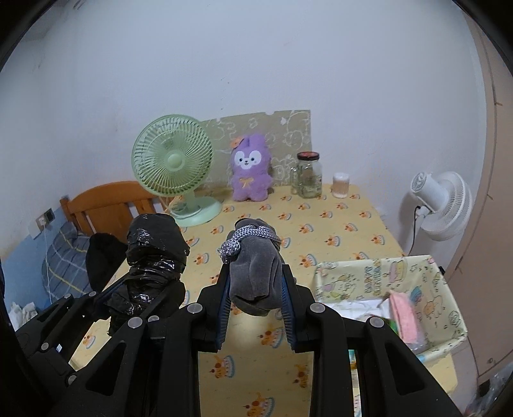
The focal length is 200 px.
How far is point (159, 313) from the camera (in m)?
0.101
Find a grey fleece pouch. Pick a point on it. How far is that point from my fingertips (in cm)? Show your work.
Where the fingertips would meet: pixel (256, 275), depth ≈ 12.9 cm
Grey fleece pouch: pixel (255, 271), depth ≈ 9.7 cm
Ahead = object depth − fingertip depth = 9.7 − 12.9 = -3.2 cm
Right of the fingertips ≈ -0.1 cm
Down from the fingertips ≈ -1.1 cm
Distance = √(ahead² + right² + down²) = √((-3.2)² + (-0.1)² + (-1.1)²) = 3.4 cm
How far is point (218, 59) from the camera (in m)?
0.508
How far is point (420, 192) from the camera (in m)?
0.518
